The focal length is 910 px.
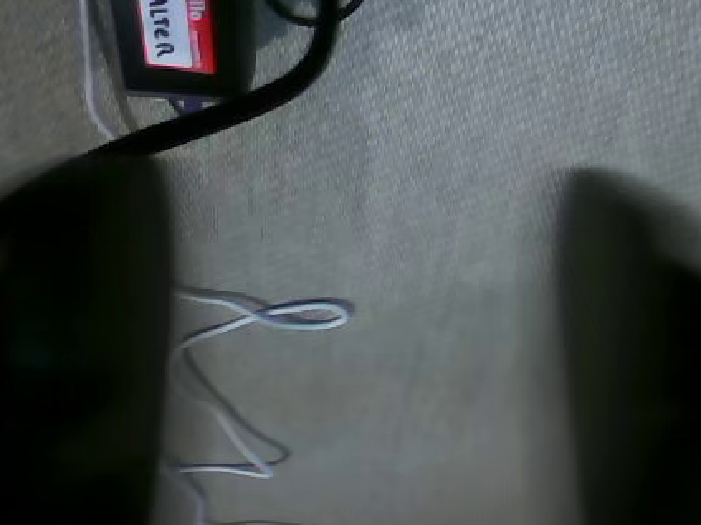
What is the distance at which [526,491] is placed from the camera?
4.037 feet

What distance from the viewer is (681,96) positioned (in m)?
0.785

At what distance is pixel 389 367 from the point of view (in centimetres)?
105.5

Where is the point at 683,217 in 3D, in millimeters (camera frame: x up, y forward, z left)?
(43, 878, -322)

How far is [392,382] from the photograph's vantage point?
1075mm

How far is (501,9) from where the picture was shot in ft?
2.413

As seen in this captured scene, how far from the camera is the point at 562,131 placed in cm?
81.5

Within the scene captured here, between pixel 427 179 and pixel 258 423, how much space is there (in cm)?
44.2

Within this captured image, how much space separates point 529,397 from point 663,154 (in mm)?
372

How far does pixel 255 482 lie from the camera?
123.6 centimetres

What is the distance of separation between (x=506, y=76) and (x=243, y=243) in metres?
0.317

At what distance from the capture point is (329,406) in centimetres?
111.7

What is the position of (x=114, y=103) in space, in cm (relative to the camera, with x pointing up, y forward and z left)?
(14.0, 81.2, 20.8)

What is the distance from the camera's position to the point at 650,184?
33.59 inches

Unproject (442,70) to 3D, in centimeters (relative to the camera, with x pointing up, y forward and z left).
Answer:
(16.2, 77.7, -7.8)
